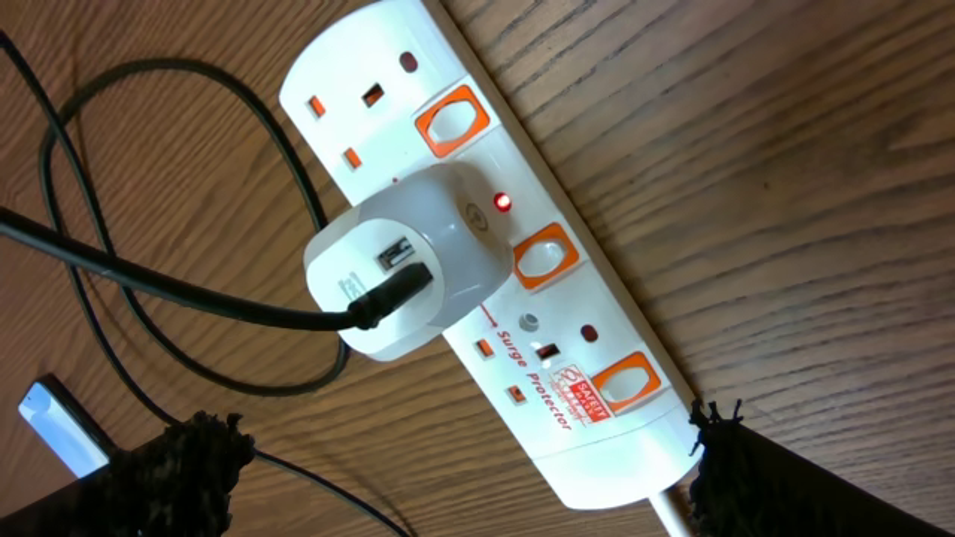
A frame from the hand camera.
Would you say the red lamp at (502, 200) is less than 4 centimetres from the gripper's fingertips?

nope

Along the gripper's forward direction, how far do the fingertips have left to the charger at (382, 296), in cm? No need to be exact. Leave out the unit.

4

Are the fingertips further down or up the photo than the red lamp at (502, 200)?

down

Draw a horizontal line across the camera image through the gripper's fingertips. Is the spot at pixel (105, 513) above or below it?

below

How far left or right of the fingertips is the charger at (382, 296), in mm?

left by 24

